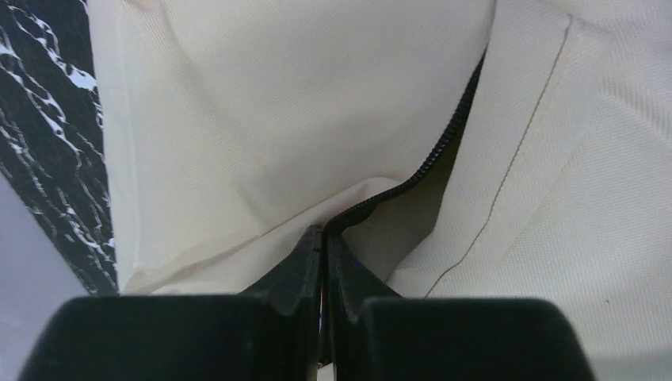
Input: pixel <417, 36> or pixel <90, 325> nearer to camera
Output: pixel <90, 325>
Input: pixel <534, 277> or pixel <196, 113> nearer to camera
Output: pixel <534, 277>
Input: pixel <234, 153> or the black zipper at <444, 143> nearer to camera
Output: the black zipper at <444, 143>
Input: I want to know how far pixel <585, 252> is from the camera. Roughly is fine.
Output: about 122 millimeters
